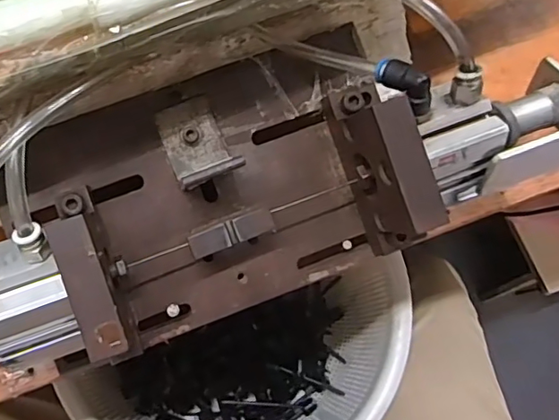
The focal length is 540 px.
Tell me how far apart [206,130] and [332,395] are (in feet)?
1.25

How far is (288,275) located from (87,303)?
0.14 m

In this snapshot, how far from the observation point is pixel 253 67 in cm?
33.9

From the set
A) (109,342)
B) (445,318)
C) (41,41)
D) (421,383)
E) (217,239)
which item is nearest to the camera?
(41,41)

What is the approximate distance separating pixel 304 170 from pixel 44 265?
0.548ft

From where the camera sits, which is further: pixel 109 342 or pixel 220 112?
pixel 220 112

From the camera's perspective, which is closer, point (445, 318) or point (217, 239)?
point (217, 239)

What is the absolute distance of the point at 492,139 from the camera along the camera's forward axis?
0.31 m

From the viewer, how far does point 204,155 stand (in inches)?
12.83

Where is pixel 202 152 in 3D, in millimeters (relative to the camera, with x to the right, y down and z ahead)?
(-48, -35, 326)

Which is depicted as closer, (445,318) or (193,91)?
(193,91)

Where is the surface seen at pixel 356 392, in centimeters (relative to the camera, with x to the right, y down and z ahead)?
(7.7, 18.6, 56.6)

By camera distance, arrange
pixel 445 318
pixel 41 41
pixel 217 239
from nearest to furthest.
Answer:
pixel 41 41 → pixel 217 239 → pixel 445 318

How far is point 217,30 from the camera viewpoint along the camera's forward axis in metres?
0.27

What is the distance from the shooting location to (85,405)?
0.49 m

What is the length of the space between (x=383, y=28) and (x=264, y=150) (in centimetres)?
12.3

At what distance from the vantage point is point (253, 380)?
0.61 meters

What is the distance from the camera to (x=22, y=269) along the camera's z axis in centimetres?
25.6

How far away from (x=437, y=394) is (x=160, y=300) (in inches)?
12.26

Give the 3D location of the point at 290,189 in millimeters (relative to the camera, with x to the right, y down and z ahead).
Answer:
(6, -13, 341)

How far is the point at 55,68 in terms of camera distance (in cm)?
23.6

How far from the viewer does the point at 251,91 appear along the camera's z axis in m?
0.34

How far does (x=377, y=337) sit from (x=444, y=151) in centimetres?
32.7
